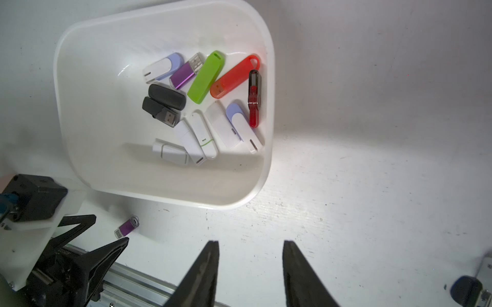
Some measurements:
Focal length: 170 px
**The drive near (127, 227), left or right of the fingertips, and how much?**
19.1 centimetres to the left.

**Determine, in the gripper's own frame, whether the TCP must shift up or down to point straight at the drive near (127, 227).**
Down.

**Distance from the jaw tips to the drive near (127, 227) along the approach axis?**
13.2 centimetres.

